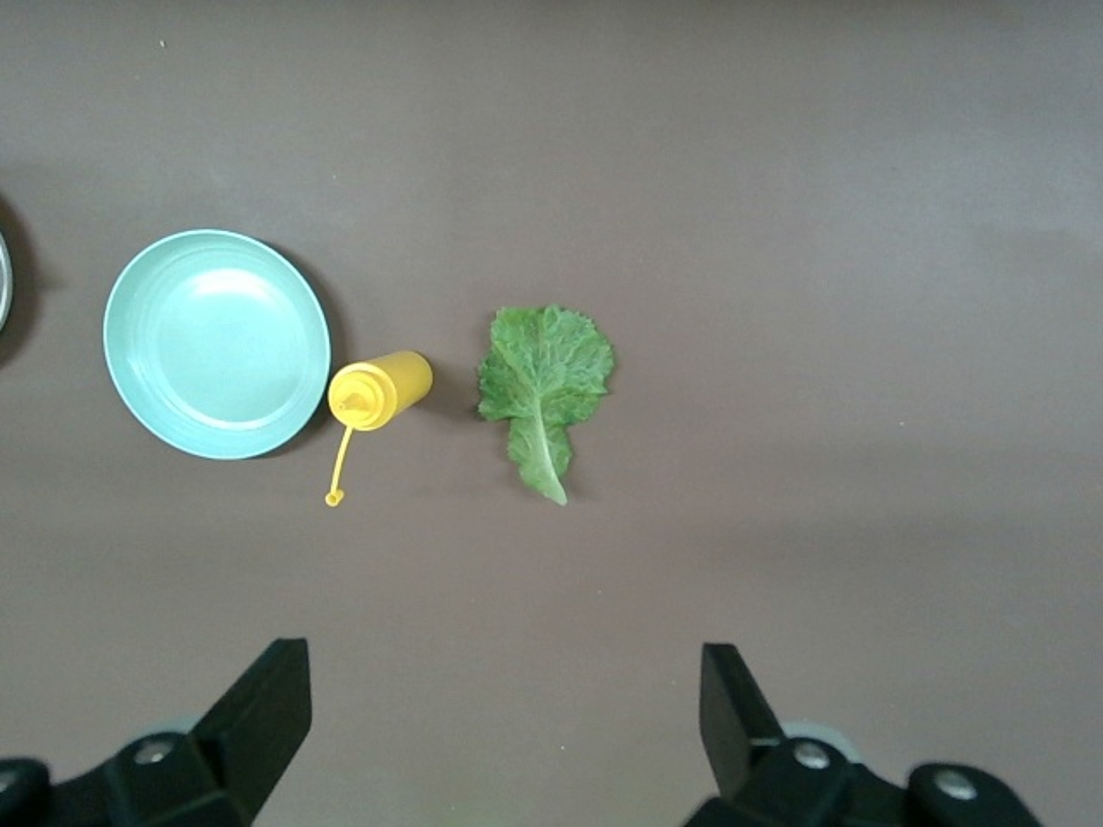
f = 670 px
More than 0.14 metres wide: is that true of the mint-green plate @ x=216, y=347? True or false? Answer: true
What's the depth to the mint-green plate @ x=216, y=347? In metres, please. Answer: 0.592 metres
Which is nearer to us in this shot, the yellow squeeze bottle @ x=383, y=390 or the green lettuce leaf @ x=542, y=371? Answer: the yellow squeeze bottle
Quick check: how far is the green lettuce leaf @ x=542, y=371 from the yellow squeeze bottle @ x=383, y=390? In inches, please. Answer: 6.4 inches
